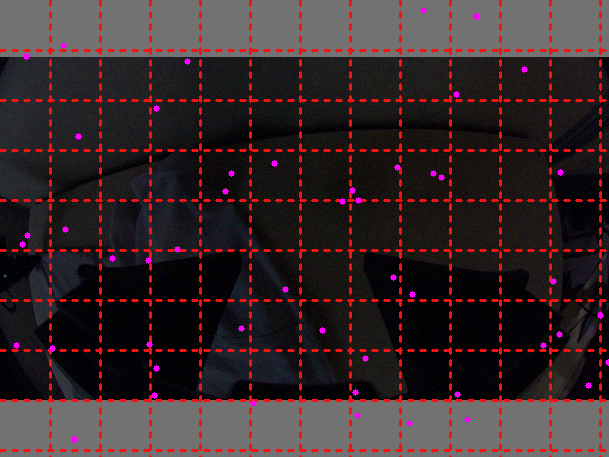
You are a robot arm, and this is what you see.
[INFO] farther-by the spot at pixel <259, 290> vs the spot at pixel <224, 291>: 5 cm.
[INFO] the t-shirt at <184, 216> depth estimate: 15 cm.
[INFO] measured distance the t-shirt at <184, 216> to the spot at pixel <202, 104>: 9 cm.
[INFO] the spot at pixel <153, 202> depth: 14 cm.
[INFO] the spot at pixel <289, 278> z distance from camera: 14 cm.
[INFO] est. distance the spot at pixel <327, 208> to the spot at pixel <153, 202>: 14 cm.
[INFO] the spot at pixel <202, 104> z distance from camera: 14 cm.
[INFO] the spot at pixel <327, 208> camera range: 15 cm.
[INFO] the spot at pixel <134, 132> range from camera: 16 cm.
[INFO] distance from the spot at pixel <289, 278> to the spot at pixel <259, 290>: 2 cm.
